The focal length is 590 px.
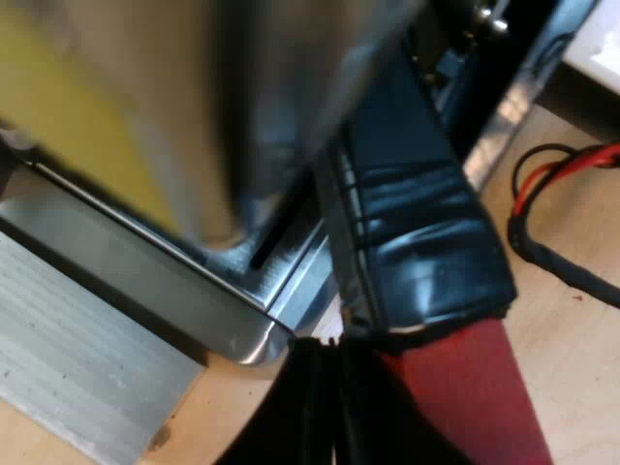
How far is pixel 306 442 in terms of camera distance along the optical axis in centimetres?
7.9

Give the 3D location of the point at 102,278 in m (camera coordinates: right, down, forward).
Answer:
(-0.082, 0.012, 0.226)

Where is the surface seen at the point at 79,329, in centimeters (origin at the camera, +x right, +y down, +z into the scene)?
(-8.9, 3.1, 22.1)

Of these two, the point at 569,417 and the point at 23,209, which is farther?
the point at 569,417

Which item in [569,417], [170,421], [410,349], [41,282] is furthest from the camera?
[569,417]

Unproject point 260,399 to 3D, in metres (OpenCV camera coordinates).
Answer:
(-0.027, 0.072, 0.276)

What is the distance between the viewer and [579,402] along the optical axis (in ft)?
0.982

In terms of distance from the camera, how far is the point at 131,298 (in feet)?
0.743

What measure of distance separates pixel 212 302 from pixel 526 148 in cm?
19.7

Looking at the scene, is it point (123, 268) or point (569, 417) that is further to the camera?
point (569, 417)

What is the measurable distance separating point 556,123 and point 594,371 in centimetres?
13.4

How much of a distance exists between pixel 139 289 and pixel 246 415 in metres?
0.086

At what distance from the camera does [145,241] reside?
227mm

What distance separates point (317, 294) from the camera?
0.769 ft

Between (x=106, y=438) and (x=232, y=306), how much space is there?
65mm

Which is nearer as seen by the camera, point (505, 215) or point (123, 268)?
point (123, 268)

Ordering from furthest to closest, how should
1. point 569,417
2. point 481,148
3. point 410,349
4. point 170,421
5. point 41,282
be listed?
1. point 569,417
2. point 170,421
3. point 41,282
4. point 481,148
5. point 410,349

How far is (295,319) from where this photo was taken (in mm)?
230

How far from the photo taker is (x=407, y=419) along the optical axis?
3.26 inches

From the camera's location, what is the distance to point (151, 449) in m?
0.264

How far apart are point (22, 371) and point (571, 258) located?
26.4cm

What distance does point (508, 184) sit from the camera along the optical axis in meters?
0.317

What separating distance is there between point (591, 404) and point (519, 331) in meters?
0.051
